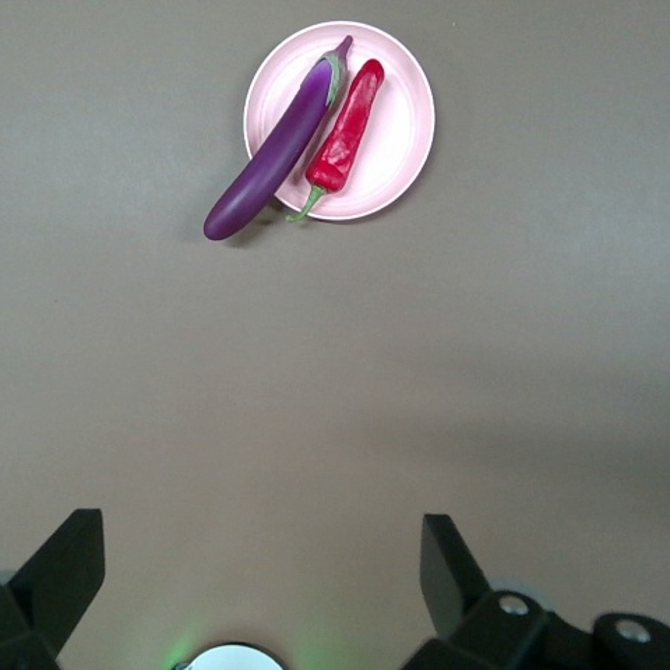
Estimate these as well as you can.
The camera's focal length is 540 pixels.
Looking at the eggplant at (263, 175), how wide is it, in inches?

1.5 inches

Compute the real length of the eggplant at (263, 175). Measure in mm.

227 millimeters

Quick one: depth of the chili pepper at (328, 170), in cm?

55.2 centimeters

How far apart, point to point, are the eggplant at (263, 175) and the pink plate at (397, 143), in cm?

15.4 centimeters

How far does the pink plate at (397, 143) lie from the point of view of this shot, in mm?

578 millimeters

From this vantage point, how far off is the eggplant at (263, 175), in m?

0.538 meters

